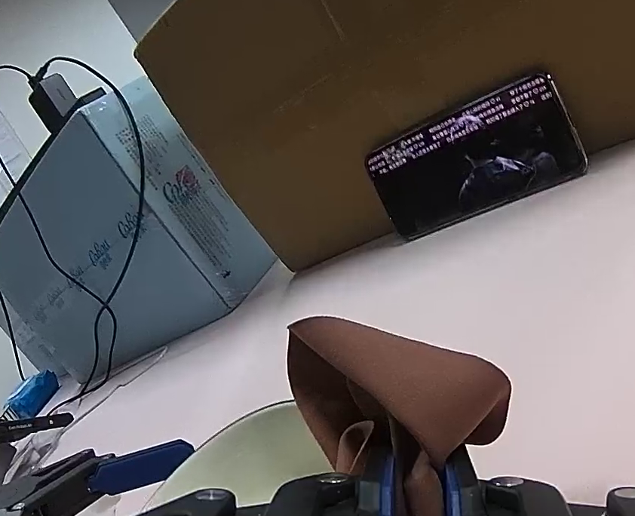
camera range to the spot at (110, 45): 3458 mm
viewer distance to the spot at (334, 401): 136 mm
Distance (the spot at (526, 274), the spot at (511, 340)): 55 mm
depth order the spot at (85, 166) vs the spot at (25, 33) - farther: the spot at (25, 33)
